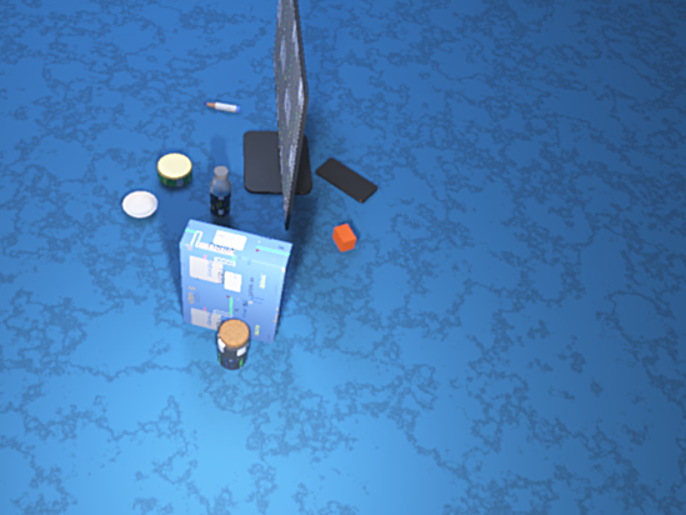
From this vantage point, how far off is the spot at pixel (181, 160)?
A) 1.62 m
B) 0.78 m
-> A) 1.62 m
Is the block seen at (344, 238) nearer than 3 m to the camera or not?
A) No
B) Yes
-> B) Yes
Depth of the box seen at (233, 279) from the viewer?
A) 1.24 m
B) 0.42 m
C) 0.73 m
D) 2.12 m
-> A) 1.24 m
